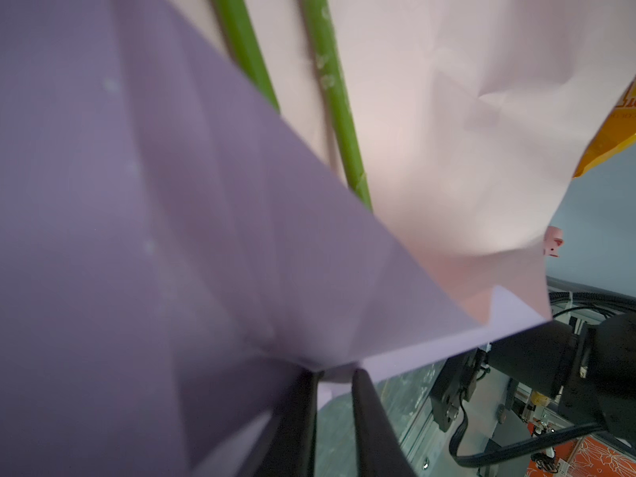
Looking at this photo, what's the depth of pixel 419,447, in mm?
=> Pixel 419,447 sits about 217 mm away.
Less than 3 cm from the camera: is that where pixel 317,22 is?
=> no
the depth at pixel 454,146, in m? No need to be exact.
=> Roughly 0.10 m from the viewpoint.
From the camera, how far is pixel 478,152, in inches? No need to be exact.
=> Close to 4 in.
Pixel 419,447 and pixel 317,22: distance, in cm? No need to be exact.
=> I get 27 cm.
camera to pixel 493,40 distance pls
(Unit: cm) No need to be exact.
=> Looks like 9 cm.
